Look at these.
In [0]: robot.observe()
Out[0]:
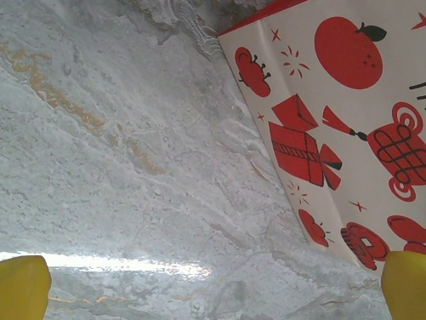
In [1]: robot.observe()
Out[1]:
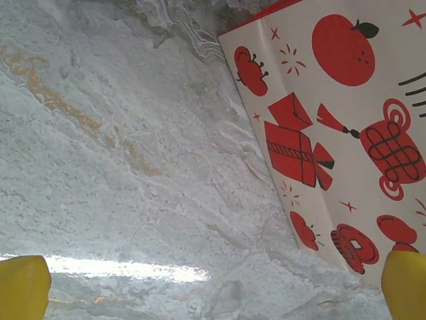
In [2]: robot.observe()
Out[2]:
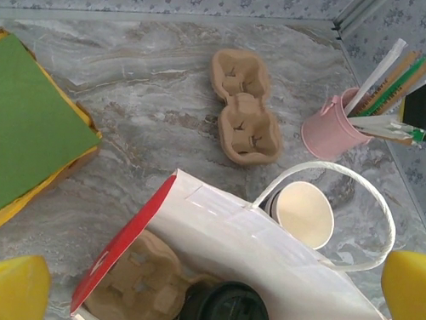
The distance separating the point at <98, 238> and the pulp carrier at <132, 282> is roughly 7.5 cm.
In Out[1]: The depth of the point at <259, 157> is 28.5 cm.
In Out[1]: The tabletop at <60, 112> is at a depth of 20.4 cm.
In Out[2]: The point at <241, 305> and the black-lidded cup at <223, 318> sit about 2.4 cm from each other.
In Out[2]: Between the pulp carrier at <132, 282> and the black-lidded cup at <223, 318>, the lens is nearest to the black-lidded cup.
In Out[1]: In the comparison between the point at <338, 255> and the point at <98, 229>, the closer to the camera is the point at <98, 229>.
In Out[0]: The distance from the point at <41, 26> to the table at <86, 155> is 8.0 cm.
